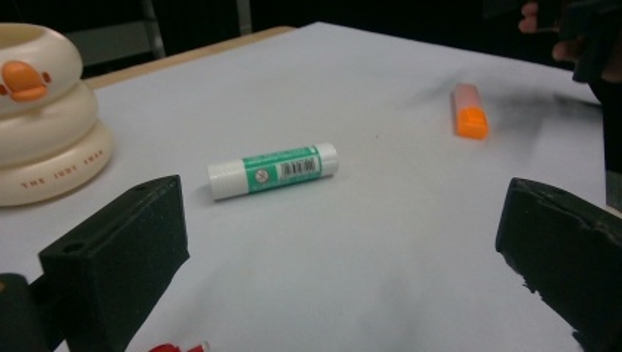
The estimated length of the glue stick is 9.3 cm.
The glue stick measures 2.3 cm across.
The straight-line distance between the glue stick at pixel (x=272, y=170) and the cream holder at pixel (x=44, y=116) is 14.6 cm.
